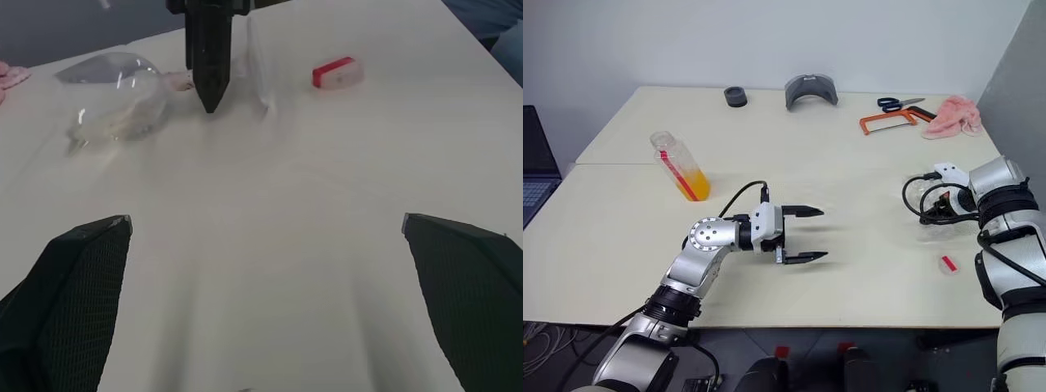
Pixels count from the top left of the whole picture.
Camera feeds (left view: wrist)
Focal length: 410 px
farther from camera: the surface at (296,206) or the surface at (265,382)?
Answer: The surface at (296,206).
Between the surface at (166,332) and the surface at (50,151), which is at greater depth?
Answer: The surface at (50,151).
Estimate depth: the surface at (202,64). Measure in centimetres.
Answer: Approx. 30.0 cm.
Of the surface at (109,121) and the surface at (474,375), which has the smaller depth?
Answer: The surface at (474,375).
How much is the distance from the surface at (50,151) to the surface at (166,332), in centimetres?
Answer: Approx. 26.8 cm.
